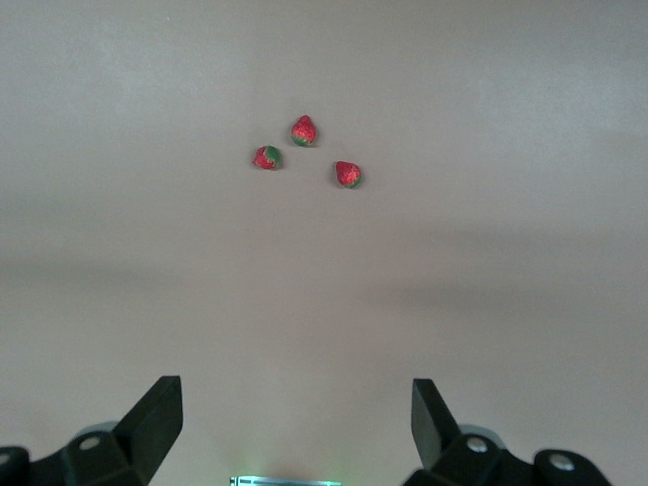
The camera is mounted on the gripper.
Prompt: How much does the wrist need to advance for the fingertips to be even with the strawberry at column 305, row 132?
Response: Roughly 361 millimetres.

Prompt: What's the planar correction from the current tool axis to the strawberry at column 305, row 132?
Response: Left by 13 millimetres, then up by 164 millimetres.

